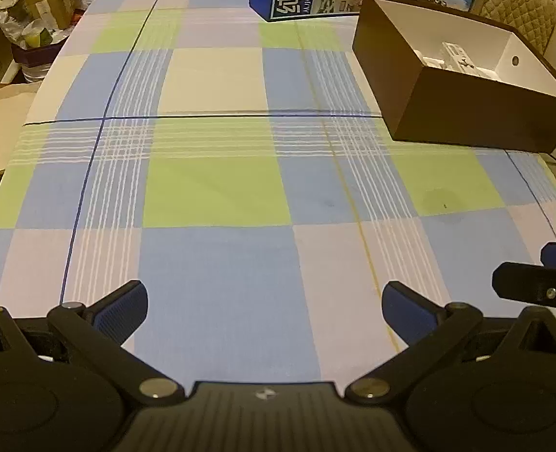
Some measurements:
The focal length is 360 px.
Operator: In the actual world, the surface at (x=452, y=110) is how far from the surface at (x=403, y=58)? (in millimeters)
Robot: 94 millimetres
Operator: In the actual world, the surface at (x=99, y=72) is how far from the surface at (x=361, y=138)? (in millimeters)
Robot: 407 millimetres
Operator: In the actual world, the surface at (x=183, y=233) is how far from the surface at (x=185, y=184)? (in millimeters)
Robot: 64 millimetres
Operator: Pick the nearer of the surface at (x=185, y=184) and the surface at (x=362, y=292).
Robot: The surface at (x=362, y=292)
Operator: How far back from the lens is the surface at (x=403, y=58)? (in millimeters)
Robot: 408 millimetres
